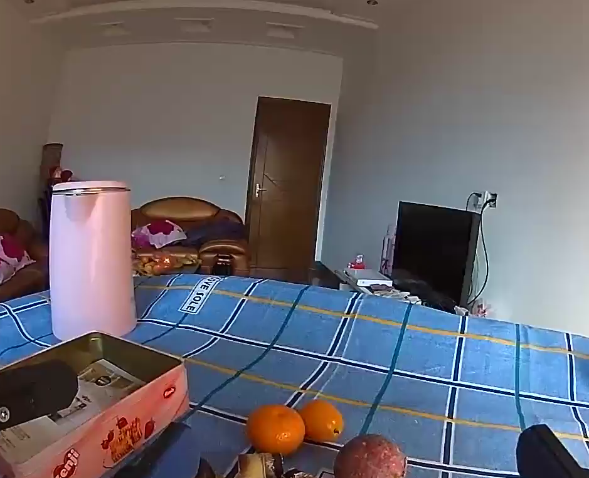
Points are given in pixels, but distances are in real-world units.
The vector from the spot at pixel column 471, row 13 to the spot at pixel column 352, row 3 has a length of 1.6 m.
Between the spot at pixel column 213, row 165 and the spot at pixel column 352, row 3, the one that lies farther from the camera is the spot at pixel column 213, row 165.
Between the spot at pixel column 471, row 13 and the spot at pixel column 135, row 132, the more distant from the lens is the spot at pixel column 135, row 132.
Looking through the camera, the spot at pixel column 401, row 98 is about 2.8 m away.
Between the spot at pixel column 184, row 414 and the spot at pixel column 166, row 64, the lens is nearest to the spot at pixel column 184, row 414.
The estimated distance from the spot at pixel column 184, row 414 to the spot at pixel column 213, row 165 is 4.3 m.
